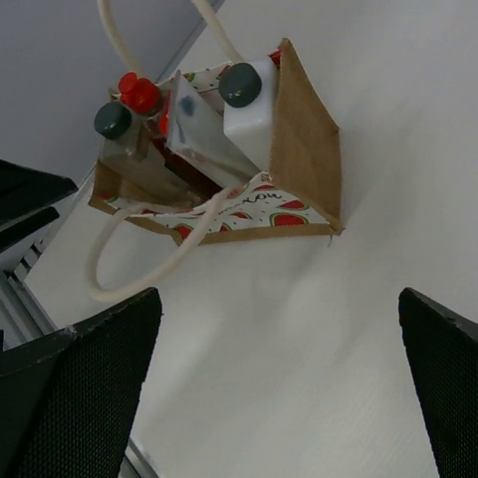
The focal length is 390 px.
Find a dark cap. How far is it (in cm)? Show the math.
Pixel: (240, 84)
Endpoints: (224, 101), (254, 70)
Size in the image = √((254 - 224)² + (101 - 70)²) = 43 px
Actual size ≈ 3.5 cm
Depth = focal length × actual size / size in the image = 390 × 3.5 / 43 = 31.7 cm
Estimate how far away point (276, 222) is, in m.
0.45
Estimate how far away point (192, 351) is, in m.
0.47
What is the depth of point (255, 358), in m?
0.43
